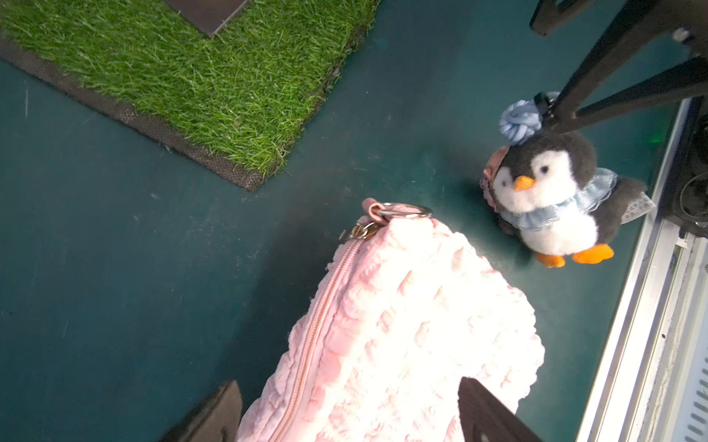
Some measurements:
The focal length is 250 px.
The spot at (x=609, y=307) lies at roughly 25.5 cm from the camera.
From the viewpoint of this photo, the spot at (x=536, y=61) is 29.1 cm away.
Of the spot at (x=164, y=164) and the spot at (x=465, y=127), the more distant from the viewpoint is the spot at (x=465, y=127).
